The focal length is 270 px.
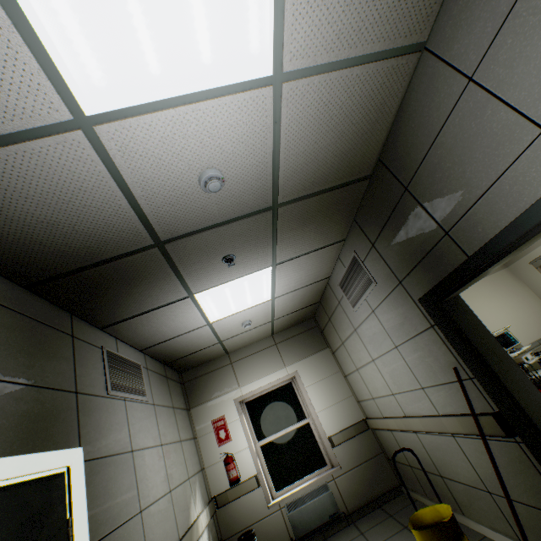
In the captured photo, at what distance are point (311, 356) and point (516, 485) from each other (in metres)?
3.60

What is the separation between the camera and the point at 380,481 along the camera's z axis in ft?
15.1

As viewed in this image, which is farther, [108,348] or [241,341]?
[241,341]

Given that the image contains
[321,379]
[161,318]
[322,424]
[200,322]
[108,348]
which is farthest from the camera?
[321,379]

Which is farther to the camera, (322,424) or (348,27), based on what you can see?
(322,424)

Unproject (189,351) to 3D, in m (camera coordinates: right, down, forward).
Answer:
(-1.35, 1.35, 4.53)

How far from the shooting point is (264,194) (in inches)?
85.2

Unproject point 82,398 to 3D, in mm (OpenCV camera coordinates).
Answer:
(-1517, 1033, 2182)

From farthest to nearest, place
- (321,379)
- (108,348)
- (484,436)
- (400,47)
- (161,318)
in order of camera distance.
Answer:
(321,379), (161,318), (108,348), (484,436), (400,47)

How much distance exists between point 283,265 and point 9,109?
2579 mm

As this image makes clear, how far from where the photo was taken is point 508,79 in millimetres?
1346

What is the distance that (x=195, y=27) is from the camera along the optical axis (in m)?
1.16

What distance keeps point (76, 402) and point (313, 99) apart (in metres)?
2.75

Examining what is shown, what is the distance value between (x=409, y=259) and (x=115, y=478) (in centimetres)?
313

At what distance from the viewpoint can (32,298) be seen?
6.67ft

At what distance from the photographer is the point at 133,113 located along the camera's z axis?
1.34 meters

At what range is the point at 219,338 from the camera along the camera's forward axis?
4637 mm

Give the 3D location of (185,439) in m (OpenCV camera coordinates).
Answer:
(-1.34, 2.68, 4.27)

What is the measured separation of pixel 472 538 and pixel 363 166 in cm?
397

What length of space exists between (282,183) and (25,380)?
2190 mm

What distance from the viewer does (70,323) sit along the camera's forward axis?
2395 mm

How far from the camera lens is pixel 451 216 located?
6.26 feet

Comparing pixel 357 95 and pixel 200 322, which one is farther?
pixel 200 322
